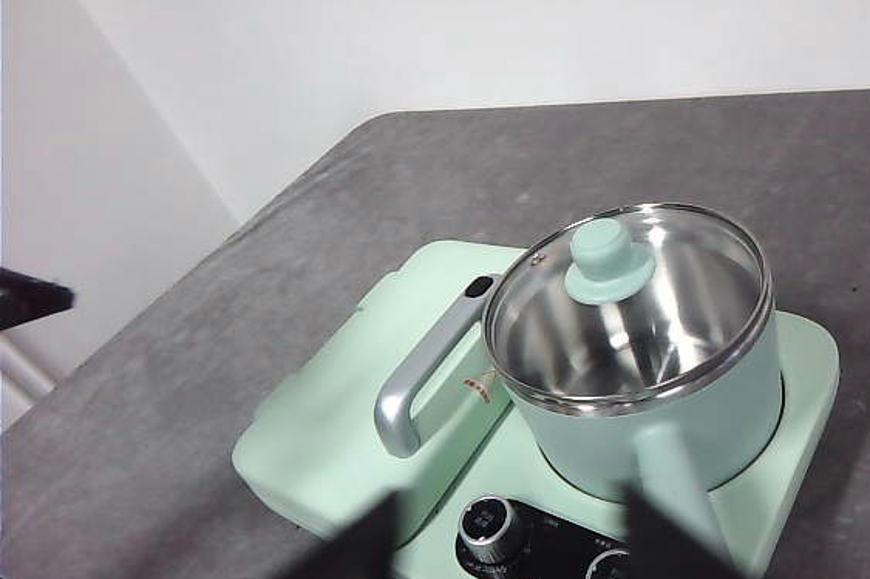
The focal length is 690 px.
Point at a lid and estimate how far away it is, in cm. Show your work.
Position in the image: (643, 300)
Opposite edges: (492, 357), (764, 260)
Span in pixels = sqrt((764 - 492)^2 + (357 - 260)^2) = 289 px
Real span ≈ 15.2 cm
Depth = focal length * real span / span in pixels = 690 * 15.2 / 289 = 36.3 cm
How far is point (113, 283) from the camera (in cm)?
144.9
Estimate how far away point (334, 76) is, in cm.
110.7
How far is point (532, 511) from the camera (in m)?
0.402
